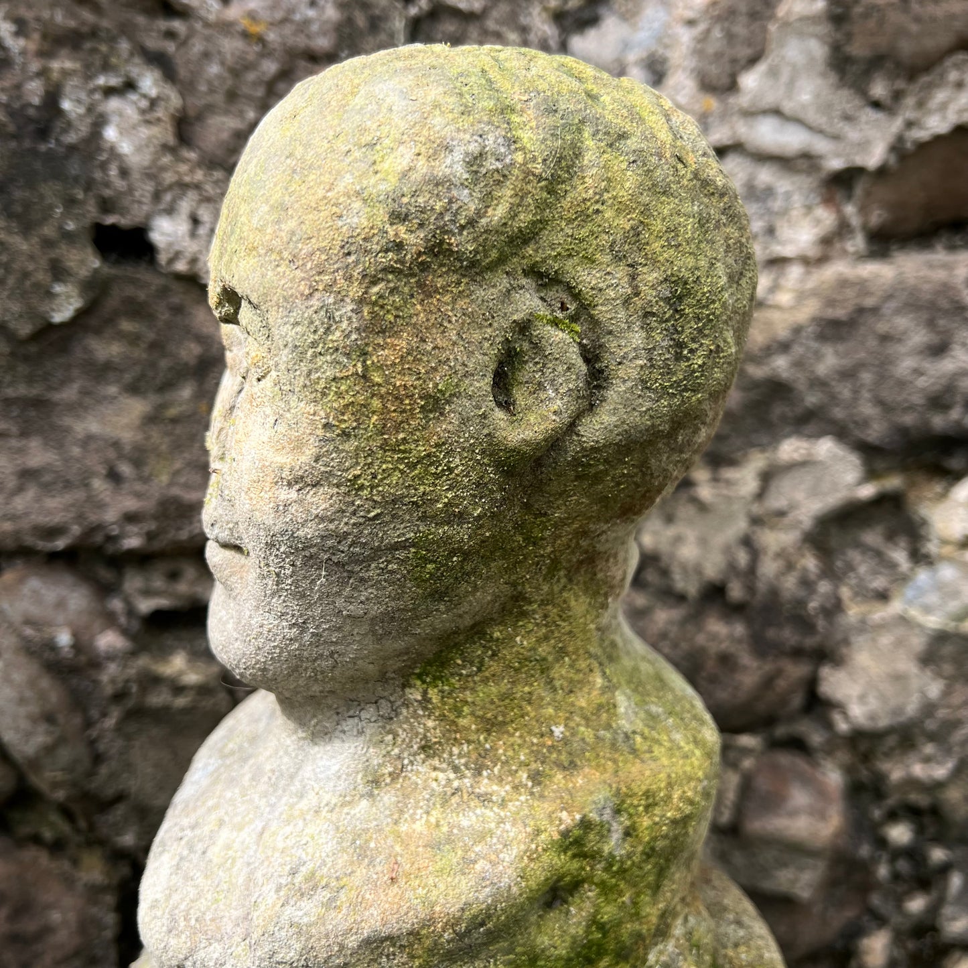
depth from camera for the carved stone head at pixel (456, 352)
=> ~329mm
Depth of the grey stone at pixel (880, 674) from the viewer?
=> ~529mm
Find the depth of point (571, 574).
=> ~379mm
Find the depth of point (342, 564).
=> ~342mm
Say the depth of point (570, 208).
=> ~332mm
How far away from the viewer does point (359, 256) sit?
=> ~320mm
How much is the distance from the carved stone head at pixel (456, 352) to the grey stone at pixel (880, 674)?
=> ~281mm
